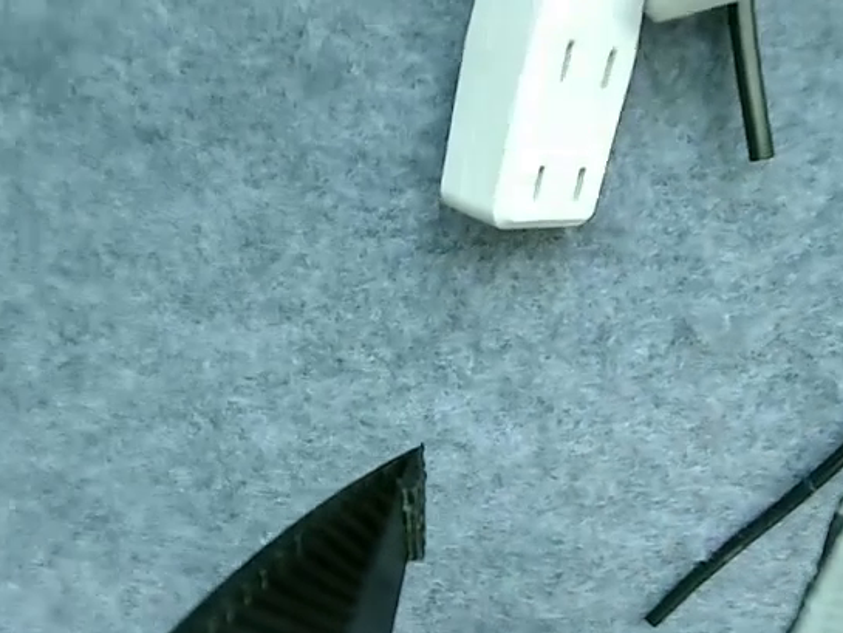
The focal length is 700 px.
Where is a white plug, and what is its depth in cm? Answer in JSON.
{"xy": [548, 62], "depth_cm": 12.0}
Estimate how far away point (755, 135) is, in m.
0.144
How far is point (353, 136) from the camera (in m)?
0.152
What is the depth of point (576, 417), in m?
0.187
